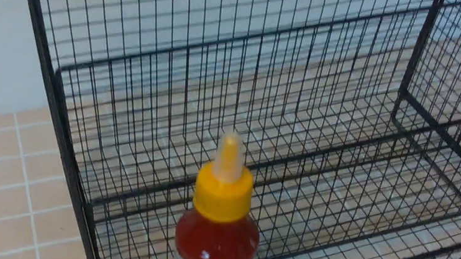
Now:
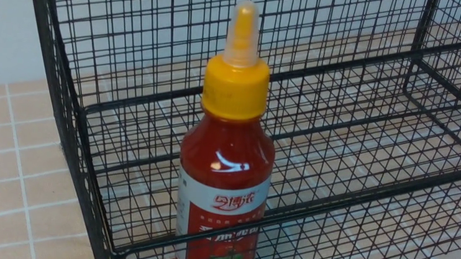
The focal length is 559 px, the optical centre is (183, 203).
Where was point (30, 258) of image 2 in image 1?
out of view
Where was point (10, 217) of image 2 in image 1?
[21, 255]
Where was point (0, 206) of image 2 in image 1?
[12, 243]
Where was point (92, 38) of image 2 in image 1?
[95, 70]
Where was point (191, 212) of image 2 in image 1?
out of view
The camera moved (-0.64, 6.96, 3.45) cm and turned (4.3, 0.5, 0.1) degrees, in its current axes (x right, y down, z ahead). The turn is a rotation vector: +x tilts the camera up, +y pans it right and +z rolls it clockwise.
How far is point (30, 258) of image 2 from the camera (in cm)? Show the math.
Match in image 1: out of view, so can't triangulate
Estimated depth ≈ 41.1 cm
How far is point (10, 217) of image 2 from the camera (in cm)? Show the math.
Match in image 1: (21, 255)
Lens distortion: small
With the camera's turn undone = (21, 255) rotated by (-4.3, -0.5, -0.1) degrees = (14, 298)
Shift in y = 298 - 217 = 81 px
Pixels from centre = 298 - 203 = 95 px
Depth = (focal length * move down - pixels from centre * move ahead) / shift = (559 * 6.96 - 95 * 3.45) / 81 = (3890.64 - 327.75) / 81 = 3562.89 / 81 = 44.0 cm
